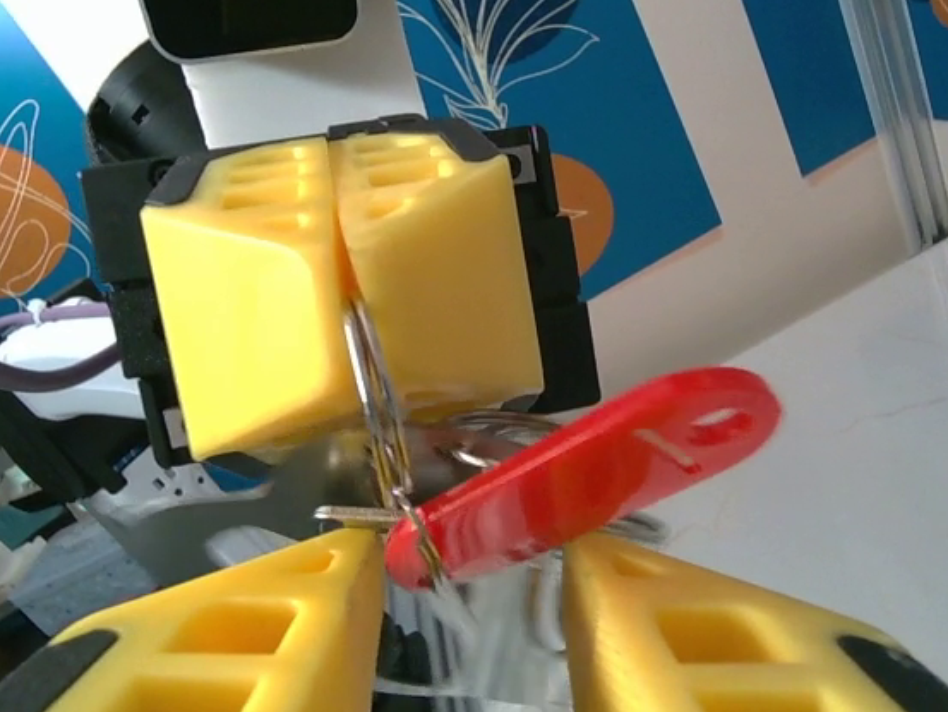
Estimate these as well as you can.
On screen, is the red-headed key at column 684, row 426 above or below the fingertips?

Above.

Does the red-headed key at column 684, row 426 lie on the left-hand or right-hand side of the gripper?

Right.

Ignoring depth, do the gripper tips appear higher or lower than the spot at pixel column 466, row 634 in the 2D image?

Higher.

